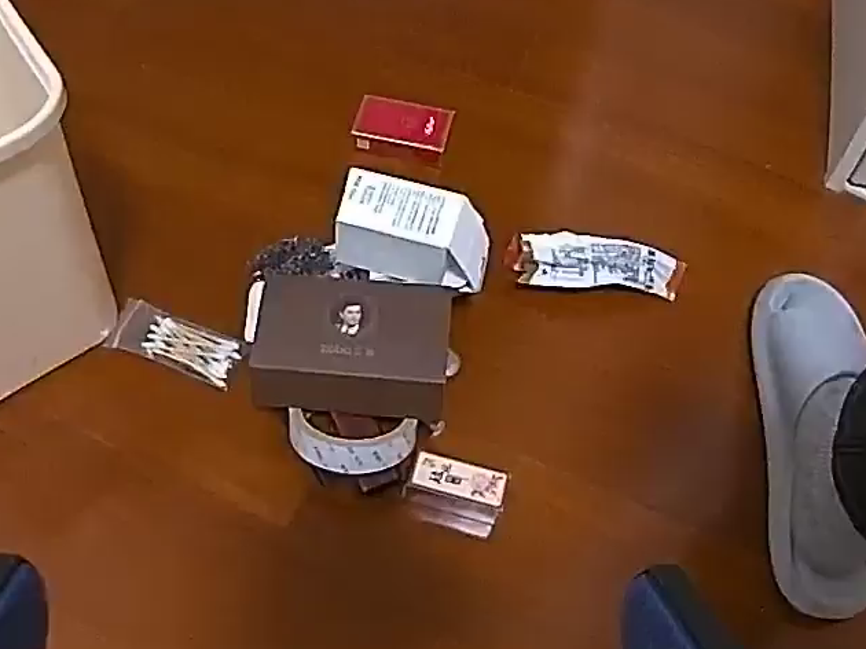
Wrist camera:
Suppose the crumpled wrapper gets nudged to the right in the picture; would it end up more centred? No.
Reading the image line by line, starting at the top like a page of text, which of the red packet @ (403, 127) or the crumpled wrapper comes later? The crumpled wrapper.
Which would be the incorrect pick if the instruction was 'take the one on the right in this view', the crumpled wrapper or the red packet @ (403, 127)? The red packet.
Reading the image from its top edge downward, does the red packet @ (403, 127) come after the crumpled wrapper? No.
